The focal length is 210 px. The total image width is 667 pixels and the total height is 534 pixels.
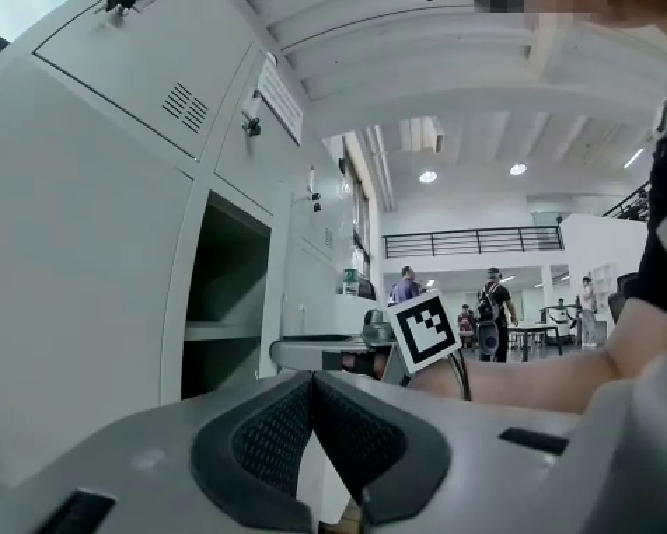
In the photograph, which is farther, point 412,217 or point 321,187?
point 412,217

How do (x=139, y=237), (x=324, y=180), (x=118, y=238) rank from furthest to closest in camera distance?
(x=324, y=180), (x=139, y=237), (x=118, y=238)

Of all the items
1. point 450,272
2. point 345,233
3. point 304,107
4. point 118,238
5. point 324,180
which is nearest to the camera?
point 118,238

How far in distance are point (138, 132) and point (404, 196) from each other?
702.8cm

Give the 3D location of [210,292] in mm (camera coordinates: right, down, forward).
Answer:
(-368, 77, 573)

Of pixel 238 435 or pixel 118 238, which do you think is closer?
pixel 238 435

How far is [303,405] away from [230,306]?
519mm

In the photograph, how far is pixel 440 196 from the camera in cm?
598.5

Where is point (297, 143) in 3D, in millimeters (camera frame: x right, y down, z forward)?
(-95, -353, 551)

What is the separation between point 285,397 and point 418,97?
1824 mm

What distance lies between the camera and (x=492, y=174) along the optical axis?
5.010 m

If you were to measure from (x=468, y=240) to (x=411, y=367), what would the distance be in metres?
6.873

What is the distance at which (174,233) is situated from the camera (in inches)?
8.53

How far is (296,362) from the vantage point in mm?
201

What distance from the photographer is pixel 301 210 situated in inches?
22.11

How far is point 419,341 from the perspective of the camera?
190 mm

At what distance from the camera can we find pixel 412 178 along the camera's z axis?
5.827 m

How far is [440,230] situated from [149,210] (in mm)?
6815

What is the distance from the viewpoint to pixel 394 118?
1440 millimetres

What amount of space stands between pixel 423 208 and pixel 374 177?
1.824 metres

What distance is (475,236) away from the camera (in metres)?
5.709

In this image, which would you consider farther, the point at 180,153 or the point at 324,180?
the point at 324,180

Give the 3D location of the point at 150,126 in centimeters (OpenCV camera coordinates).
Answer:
(-21.6, -17.4, 17.4)
